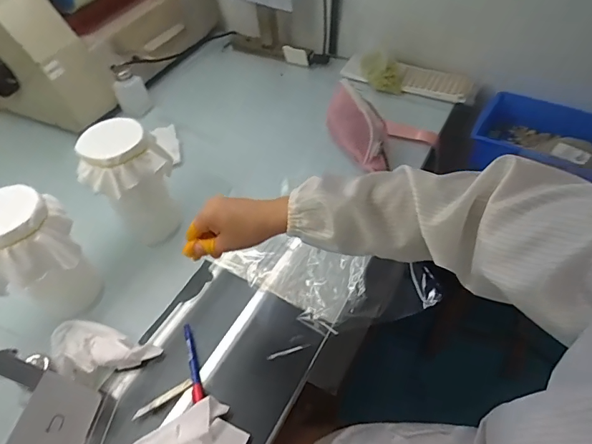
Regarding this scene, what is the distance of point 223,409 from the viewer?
546 millimetres

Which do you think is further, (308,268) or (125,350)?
(308,268)

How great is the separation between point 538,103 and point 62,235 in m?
0.927

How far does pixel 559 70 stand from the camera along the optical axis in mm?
934

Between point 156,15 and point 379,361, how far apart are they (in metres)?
1.041

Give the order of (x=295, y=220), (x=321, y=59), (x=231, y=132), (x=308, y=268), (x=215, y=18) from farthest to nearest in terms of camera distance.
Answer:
(x=231, y=132) > (x=215, y=18) > (x=321, y=59) > (x=308, y=268) > (x=295, y=220)

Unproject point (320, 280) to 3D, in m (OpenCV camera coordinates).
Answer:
(0.039, 0.094, 0.680)

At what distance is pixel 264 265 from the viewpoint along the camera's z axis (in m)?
0.689

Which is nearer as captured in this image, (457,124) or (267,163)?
(457,124)

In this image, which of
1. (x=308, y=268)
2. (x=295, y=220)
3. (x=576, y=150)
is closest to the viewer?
(x=295, y=220)

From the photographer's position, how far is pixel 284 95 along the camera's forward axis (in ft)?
3.960

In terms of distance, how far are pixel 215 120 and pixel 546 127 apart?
0.917 m

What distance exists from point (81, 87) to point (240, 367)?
678 millimetres

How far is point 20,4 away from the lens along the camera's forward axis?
0.782 metres

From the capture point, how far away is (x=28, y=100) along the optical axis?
36.40 inches

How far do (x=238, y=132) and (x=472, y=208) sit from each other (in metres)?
1.045

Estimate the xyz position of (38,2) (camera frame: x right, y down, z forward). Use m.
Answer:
(-0.497, -0.424, 0.802)

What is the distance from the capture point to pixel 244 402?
0.778 meters

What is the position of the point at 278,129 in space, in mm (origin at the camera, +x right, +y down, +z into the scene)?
(-57, -297, 1336)

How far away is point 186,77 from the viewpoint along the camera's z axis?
1216 mm

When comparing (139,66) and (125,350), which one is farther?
(139,66)

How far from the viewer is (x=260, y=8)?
1.022m

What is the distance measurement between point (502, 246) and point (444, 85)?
0.705m
